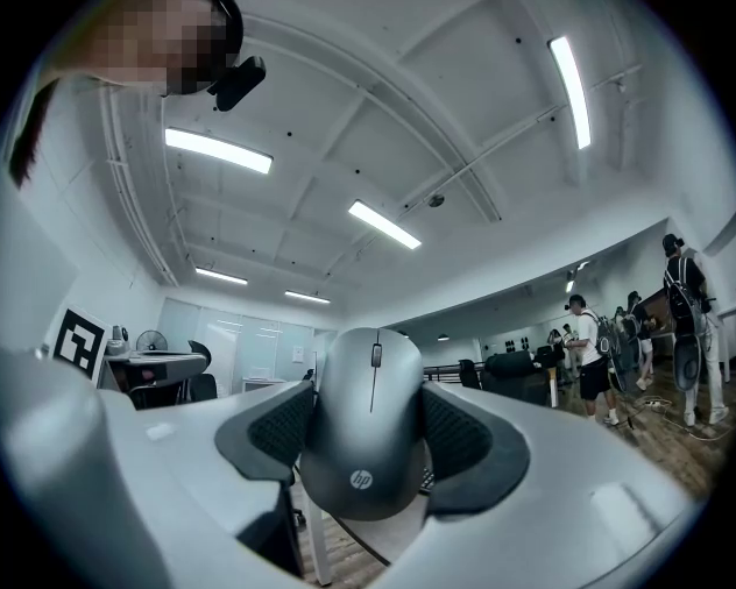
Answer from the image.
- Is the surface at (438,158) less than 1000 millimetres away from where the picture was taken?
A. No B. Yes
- A
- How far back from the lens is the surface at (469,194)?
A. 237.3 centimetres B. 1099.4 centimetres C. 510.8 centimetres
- A
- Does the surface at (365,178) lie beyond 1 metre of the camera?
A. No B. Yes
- B
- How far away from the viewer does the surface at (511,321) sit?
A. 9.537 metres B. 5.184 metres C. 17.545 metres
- B
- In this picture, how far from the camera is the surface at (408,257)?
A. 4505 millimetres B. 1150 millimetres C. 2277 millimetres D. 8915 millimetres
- A
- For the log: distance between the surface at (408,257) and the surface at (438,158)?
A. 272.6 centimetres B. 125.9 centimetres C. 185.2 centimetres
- A
